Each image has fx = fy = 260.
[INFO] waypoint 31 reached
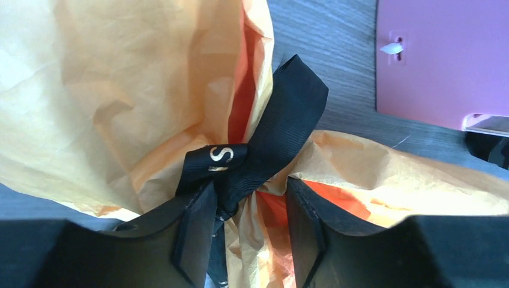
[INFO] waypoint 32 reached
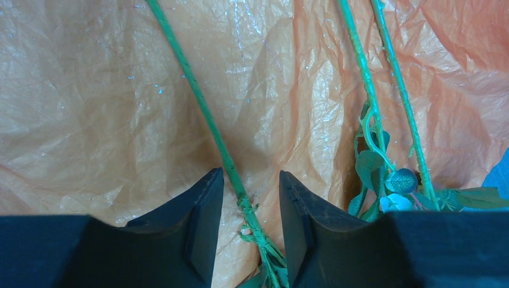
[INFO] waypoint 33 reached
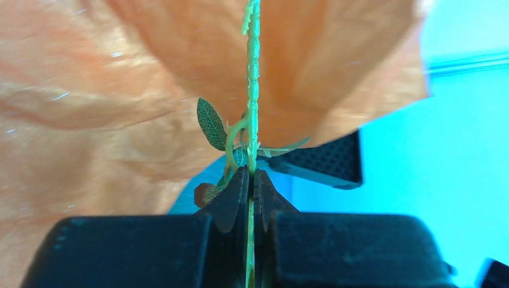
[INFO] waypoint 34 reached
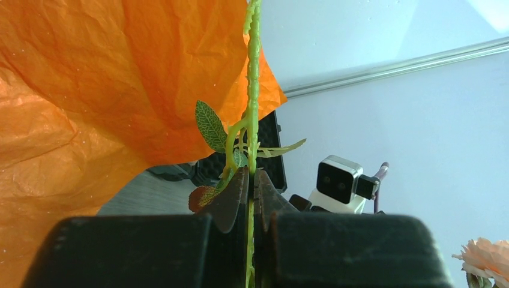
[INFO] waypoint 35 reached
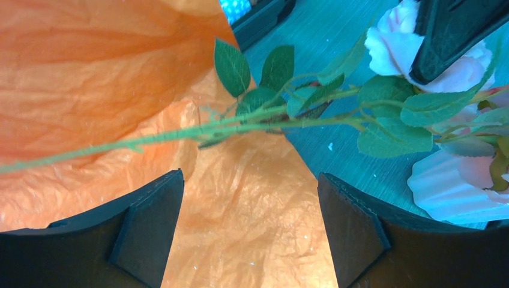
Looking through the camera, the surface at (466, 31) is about one hundred thirty millimetres away.
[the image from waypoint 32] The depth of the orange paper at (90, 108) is one hundred eighteen millimetres.
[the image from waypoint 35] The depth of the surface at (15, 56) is one hundred eighty-seven millimetres.
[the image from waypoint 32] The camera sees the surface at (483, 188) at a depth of two hundred eighty-two millimetres.
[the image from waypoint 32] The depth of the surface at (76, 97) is one hundred fifteen millimetres.
